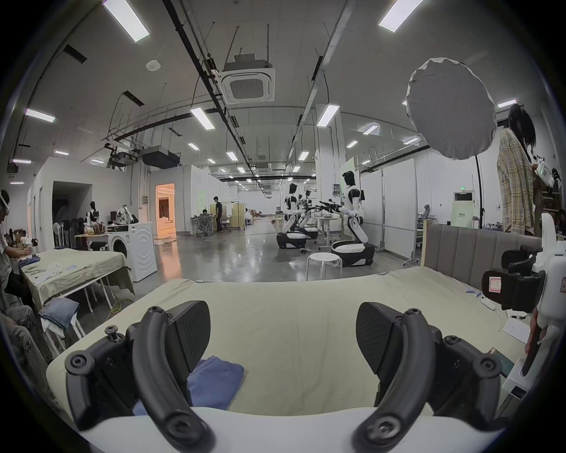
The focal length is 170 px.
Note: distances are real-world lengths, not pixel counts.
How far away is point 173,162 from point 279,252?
6.05 m

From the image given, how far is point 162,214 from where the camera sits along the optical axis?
6.52 m

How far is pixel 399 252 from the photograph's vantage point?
271.9 cm

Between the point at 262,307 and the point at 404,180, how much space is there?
3101mm

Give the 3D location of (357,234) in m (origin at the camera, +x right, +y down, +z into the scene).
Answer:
(1.245, 0.127, 2.636)

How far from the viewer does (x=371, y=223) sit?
3.74 m

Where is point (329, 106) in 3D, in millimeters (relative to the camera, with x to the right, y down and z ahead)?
(1104, -2914, 3255)

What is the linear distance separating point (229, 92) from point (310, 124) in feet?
15.49

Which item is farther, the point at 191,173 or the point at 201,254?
the point at 191,173

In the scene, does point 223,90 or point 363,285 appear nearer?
point 363,285

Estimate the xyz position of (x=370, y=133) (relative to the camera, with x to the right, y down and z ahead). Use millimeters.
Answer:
(4348, -4671, 6790)

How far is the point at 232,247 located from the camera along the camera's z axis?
448.1 centimetres

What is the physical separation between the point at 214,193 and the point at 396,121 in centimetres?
958.5

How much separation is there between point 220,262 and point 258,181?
226.52 inches

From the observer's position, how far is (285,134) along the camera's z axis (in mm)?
7806

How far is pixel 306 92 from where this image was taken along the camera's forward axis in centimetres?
466.6

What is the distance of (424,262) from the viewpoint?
1.04m

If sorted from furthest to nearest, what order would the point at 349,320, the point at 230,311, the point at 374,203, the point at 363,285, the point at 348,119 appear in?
the point at 348,119
the point at 374,203
the point at 363,285
the point at 230,311
the point at 349,320

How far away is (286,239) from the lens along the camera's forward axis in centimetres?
394.9

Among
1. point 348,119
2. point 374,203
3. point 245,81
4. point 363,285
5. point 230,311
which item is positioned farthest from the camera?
point 348,119

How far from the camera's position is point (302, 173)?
8.52m

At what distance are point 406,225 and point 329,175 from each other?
4.07m
